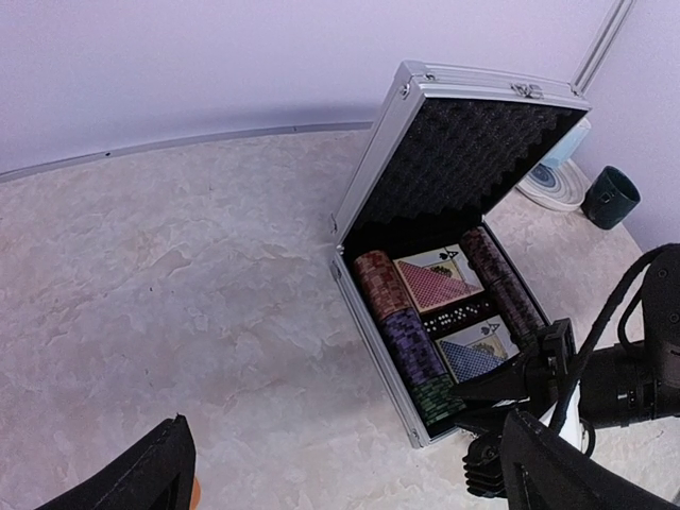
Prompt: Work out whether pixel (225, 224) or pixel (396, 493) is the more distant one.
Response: Pixel (225, 224) is more distant.

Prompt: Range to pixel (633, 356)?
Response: Approximately 17.0 cm.

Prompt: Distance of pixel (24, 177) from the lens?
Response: The depth is 38.7 cm.

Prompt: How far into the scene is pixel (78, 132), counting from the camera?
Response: Looks like 41.4 cm.

